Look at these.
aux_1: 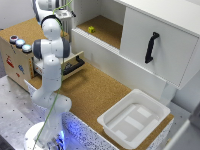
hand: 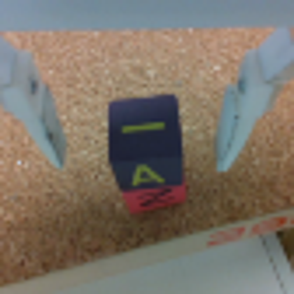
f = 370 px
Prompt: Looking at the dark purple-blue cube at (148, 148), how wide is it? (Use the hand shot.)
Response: 3.2 cm

